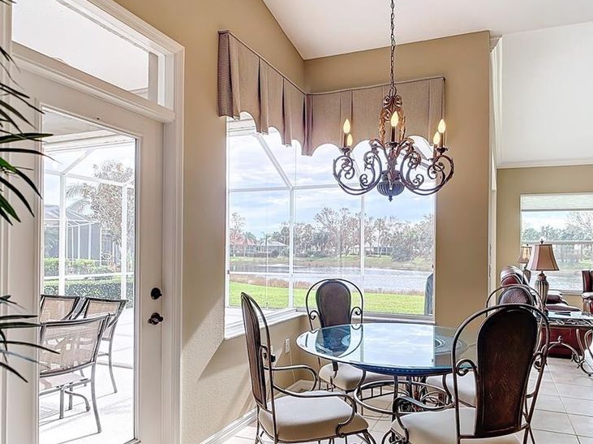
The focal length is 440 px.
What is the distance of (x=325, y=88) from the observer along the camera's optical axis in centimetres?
423

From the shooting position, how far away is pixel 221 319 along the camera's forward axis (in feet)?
9.93

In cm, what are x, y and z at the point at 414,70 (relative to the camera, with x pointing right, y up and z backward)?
(103, 131, -380)

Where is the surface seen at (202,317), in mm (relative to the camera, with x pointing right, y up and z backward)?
(-599, -616, -2844)

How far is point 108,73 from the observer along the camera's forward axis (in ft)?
7.91

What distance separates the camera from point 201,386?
281 cm

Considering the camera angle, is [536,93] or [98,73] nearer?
[98,73]

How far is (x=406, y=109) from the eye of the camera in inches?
148

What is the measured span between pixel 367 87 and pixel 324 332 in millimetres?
2249

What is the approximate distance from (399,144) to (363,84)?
178 cm

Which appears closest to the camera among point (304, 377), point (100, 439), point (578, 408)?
point (100, 439)

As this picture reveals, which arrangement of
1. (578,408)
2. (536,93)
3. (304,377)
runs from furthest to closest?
1. (536,93)
2. (304,377)
3. (578,408)

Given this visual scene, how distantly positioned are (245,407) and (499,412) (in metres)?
2.02

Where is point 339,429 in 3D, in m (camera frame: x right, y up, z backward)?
(0.21, -1.03, -2.13)

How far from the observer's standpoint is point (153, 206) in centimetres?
258

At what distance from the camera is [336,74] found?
418cm

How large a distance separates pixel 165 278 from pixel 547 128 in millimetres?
6217

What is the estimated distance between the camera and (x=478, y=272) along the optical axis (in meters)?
3.46

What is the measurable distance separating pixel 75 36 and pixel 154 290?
1.34m

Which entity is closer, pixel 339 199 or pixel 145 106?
pixel 145 106

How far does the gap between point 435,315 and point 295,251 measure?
1.49m

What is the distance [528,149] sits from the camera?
7.35m

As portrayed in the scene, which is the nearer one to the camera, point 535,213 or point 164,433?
point 164,433
